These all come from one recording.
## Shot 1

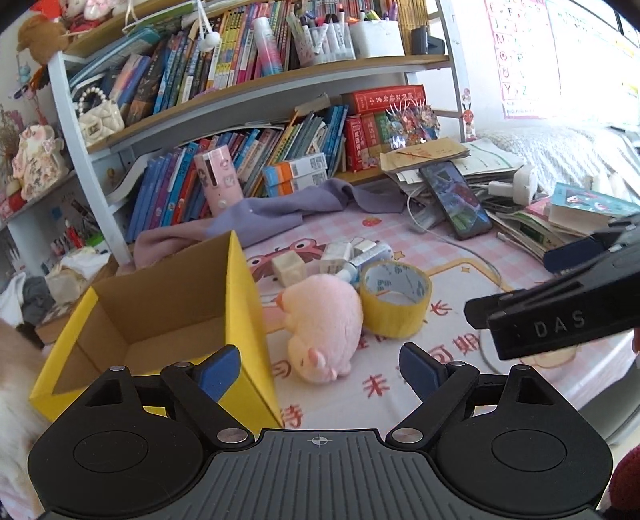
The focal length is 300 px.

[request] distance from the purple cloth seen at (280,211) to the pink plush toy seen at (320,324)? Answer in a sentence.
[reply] The direct distance between the purple cloth seen at (280,211) and the pink plush toy seen at (320,324) works out to 38.7 centimetres.
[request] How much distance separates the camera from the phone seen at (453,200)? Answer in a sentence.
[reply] The estimated depth of the phone seen at (453,200) from the camera is 46.8 centimetres.
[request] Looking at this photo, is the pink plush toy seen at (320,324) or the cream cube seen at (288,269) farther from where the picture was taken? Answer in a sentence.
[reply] Given the pink plush toy seen at (320,324) and the cream cube seen at (288,269), the farther one from the lens is the cream cube.
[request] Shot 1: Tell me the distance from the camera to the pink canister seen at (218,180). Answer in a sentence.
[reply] The pink canister seen at (218,180) appears at a camera distance of 59.5 centimetres.
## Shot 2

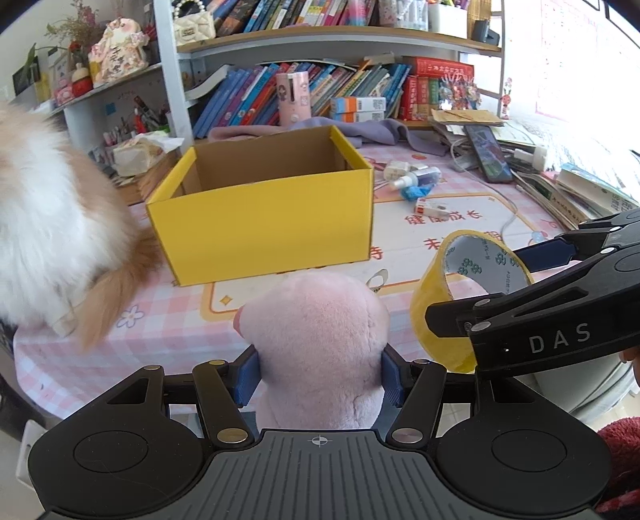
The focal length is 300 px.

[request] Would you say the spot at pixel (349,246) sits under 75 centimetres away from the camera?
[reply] Yes.
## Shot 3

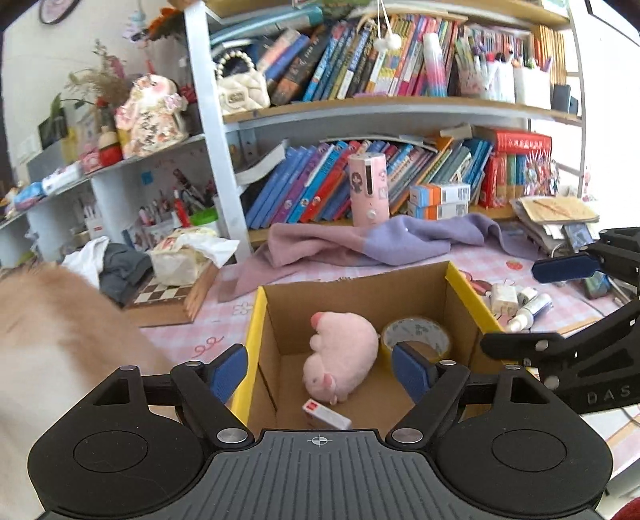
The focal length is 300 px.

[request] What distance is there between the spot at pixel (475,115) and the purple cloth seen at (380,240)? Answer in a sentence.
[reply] The distance of the spot at pixel (475,115) from the purple cloth seen at (380,240) is about 53.5 centimetres.
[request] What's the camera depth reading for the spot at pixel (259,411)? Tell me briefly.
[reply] The depth of the spot at pixel (259,411) is 25.3 centimetres.
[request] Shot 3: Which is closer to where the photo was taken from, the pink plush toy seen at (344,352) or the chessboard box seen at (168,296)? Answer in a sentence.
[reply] Looking at the pink plush toy seen at (344,352) and the chessboard box seen at (168,296), what sits nearer the lens is the pink plush toy.
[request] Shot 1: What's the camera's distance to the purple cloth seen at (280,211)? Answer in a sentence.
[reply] The z-distance from the camera to the purple cloth seen at (280,211) is 60.5 centimetres.
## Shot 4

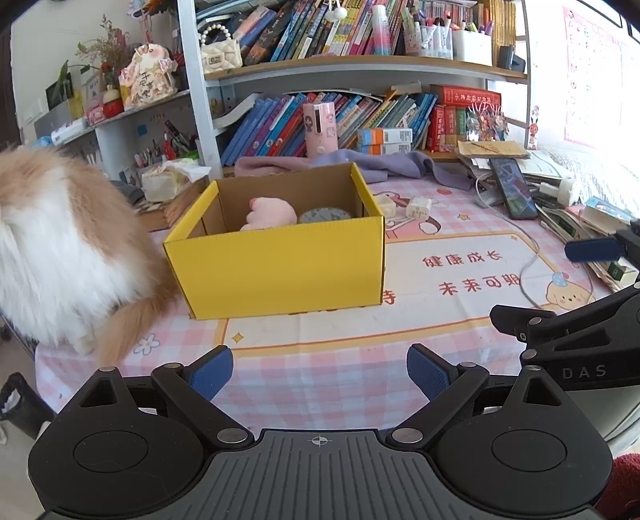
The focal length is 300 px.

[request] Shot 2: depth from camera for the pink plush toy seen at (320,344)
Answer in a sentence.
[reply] The z-distance from the camera to the pink plush toy seen at (320,344) is 12.0 centimetres.
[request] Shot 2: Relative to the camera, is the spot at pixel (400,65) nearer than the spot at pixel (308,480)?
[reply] No.
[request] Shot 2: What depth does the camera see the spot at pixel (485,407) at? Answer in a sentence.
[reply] Relative to the camera, the spot at pixel (485,407) sits at a depth of 6.5 centimetres.
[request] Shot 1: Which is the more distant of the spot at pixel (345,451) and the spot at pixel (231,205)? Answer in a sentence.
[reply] Between the spot at pixel (345,451) and the spot at pixel (231,205), the object deeper in the scene is the spot at pixel (231,205).
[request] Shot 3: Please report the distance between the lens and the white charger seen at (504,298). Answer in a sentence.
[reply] The distance between the camera and the white charger seen at (504,298) comes out to 40.1 centimetres.
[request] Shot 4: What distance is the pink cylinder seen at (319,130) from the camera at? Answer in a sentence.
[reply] The range from the camera to the pink cylinder seen at (319,130) is 68.8 centimetres.
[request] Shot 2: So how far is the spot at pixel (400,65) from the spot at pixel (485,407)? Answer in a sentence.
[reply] The spot at pixel (400,65) and the spot at pixel (485,407) are 92.8 centimetres apart.
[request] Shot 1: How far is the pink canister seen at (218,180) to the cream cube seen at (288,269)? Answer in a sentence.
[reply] The Euclidean distance from the pink canister seen at (218,180) to the cream cube seen at (288,269) measures 30.9 centimetres.
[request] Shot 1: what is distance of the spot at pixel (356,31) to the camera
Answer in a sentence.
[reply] The camera sees the spot at pixel (356,31) at a depth of 49.1 centimetres.
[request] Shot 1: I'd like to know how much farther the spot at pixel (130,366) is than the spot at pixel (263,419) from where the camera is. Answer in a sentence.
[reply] How much farther the spot at pixel (130,366) is than the spot at pixel (263,419) from the camera: 12.0 centimetres.
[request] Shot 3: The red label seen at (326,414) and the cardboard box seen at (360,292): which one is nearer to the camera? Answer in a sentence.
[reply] Measured from the camera, the closer of the red label seen at (326,414) and the cardboard box seen at (360,292) is the red label.
